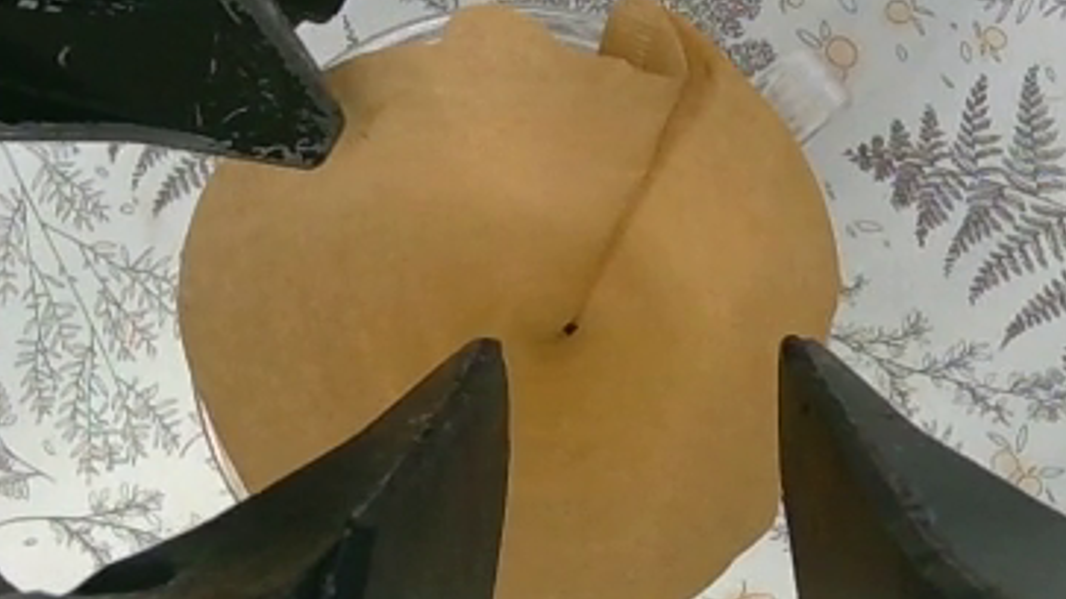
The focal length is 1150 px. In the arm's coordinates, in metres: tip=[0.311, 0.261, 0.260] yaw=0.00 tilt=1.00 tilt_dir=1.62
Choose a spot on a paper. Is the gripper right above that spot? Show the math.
Paper: at (506, 300)
Spot straight below the gripper: (655, 374)
Gap right in the image ≈ -0.025 m
Gap up in the image ≈ 0.013 m
Image right, in the arm's axes = (cos(yaw), sin(yaw)) = (cos(0.00), sin(0.00)) = (1.000, 0.000)
Image up, in the arm's axes = (-sin(yaw), cos(yaw)) = (0.000, 1.000)
Move = gap right × image right + gap up × image up = -0.025 × (1.000, 0.000) + 0.013 × (0.000, 1.000) = (-0.025, 0.013) m
Target = tip + move = (0.311, 0.261) + (-0.025, 0.013) = (0.286, 0.274) m
Distance to move = √((-0.025)² + 0.013²) = 0.028 m
Lined up (within 0.02 m)? 0.028 ≥ 0.02, so no
